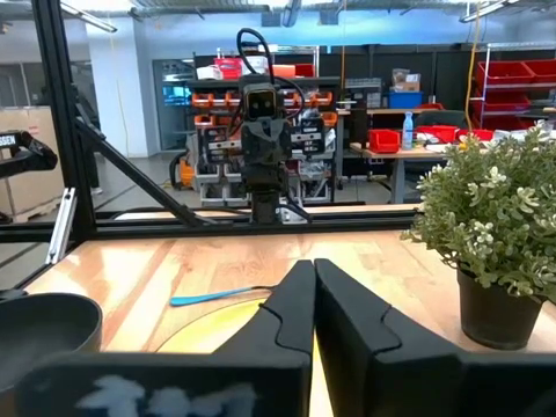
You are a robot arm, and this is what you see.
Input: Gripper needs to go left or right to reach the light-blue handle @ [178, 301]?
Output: left
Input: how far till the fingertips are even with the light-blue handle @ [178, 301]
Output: about 32.0 centimeters
